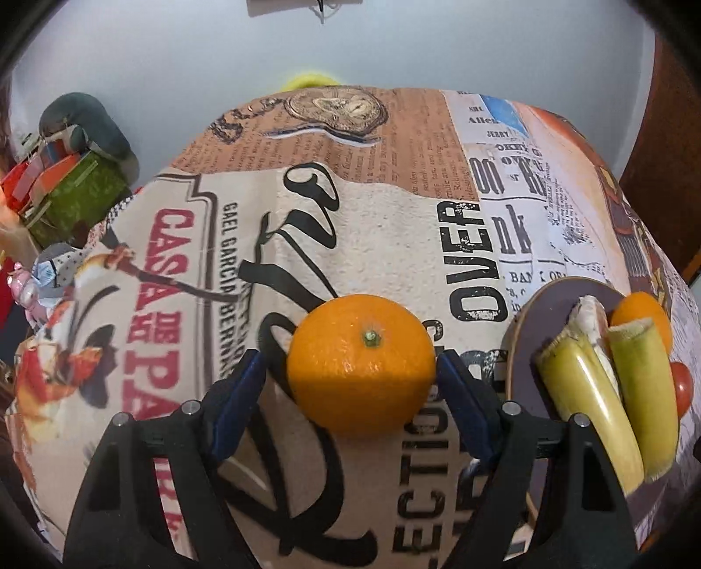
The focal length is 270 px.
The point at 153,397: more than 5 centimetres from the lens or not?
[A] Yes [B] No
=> A
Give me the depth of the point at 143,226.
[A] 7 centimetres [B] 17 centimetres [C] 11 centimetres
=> B
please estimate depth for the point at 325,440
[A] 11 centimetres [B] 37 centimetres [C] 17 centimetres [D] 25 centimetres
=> A
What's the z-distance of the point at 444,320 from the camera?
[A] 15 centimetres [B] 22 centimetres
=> A
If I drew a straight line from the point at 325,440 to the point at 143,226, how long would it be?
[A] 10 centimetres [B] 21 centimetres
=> B
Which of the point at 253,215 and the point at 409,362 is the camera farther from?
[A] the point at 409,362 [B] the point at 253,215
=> B
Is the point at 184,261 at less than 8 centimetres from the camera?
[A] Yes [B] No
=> B
